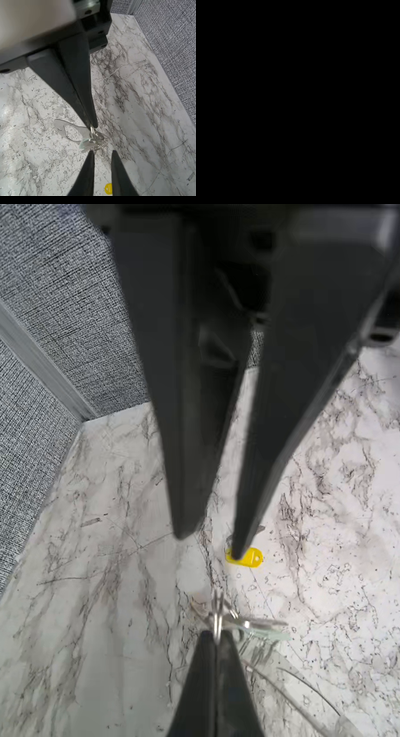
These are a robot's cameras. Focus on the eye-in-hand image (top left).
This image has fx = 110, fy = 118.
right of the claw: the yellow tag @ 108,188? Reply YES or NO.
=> YES
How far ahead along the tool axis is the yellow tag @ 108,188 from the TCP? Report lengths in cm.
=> approx. 9.9 centimeters
